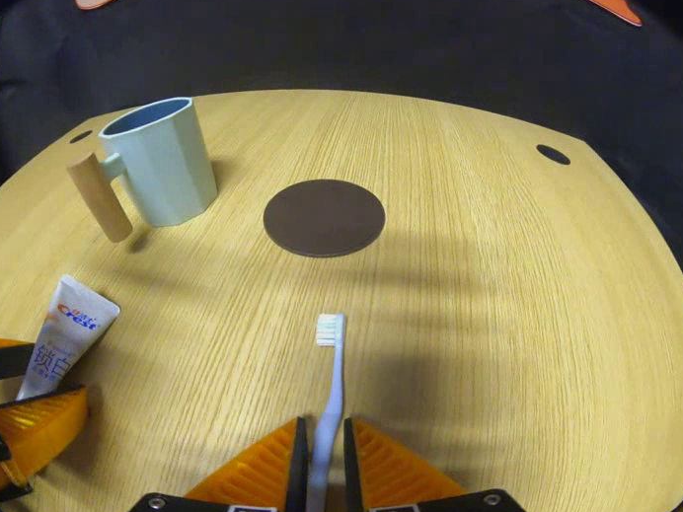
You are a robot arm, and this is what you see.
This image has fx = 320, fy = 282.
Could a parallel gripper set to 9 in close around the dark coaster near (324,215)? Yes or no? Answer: yes
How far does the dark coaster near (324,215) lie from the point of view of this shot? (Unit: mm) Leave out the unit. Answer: 239
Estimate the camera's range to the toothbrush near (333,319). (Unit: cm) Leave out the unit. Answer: 18.4
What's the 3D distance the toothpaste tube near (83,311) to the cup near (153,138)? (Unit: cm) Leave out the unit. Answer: 13.9
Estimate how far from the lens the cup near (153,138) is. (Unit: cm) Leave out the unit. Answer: 17.1
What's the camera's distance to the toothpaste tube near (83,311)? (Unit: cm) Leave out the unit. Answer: 16.1
